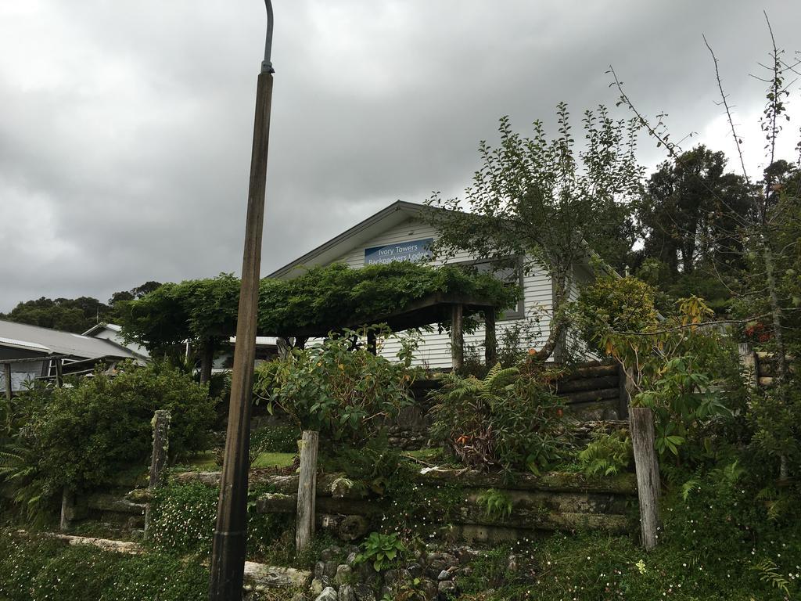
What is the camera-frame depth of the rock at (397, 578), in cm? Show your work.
Edges: (383, 580), (411, 576)
Real size across the line of sight ≈ 29.6 cm
Apparent size = √((411 - 383)² + (580 - 576)²) = 28 px
Focal length ≈ 610 px
Distance from the camera = focal length · real size / apparent size = 610 · 29.6 / 28 = 644.9 cm
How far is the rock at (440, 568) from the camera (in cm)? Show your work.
Edges: (425, 565), (458, 565)
Real size across the line of sight ≈ 34.3 cm
Apparent size = 458 - 425 = 33 px
Distance from the camera = focal length · real size / apparent size = 610 · 34.3 / 33 = 634.0 cm
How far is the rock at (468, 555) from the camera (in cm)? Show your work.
Edges: (455, 554), (479, 554)
Real size across the line of sight ≈ 26.1 cm
Apparent size = 479 - 455 = 24 px
Distance from the camera = focal length · real size / apparent size = 610 · 26.1 / 24 = 663.4 cm
